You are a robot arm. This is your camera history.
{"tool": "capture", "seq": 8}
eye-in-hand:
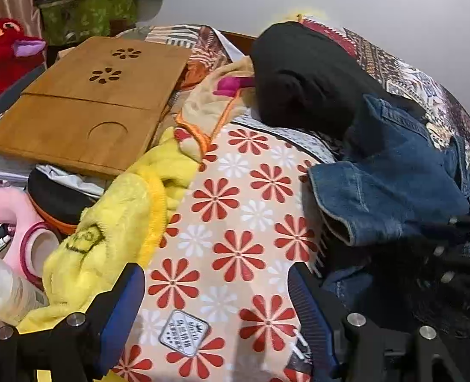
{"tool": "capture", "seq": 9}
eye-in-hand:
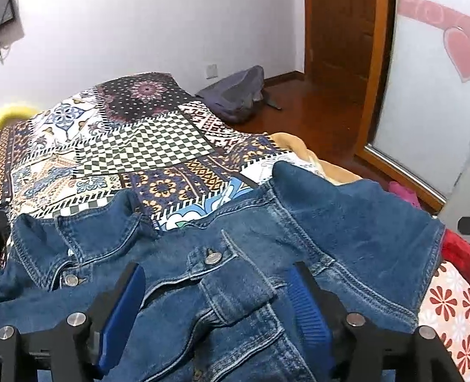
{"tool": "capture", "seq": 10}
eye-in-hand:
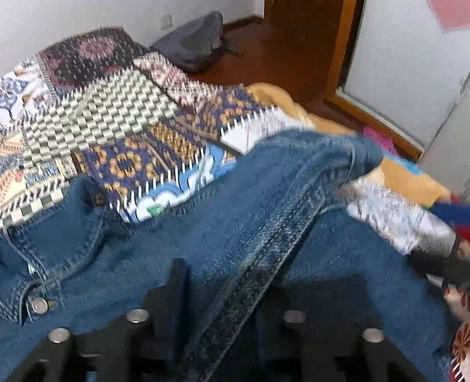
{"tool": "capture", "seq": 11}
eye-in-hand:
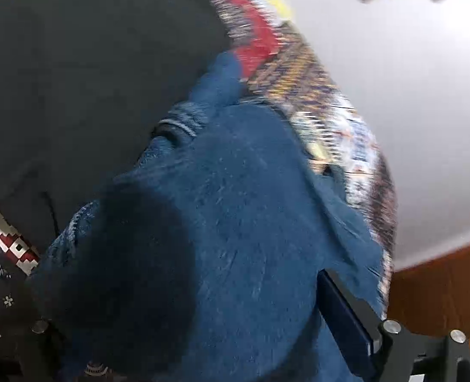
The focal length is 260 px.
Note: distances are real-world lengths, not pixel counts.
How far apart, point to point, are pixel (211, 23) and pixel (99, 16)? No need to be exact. I get 112 millimeters.
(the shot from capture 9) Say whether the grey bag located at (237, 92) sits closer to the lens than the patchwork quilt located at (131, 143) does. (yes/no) no
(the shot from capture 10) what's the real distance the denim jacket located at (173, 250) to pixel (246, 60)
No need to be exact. About 1492 millimeters.
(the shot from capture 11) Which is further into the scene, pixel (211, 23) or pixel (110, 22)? Pixel (211, 23) is farther.
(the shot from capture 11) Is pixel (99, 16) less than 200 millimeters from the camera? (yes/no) yes
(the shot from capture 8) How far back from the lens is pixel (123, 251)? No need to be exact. Depth: 192 millimeters.
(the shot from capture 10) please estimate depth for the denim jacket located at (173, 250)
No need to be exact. It's about 221 millimeters away.
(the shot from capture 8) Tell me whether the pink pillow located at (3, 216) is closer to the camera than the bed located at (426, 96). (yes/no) yes
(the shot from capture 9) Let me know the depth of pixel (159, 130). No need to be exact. Around 555 millimeters.
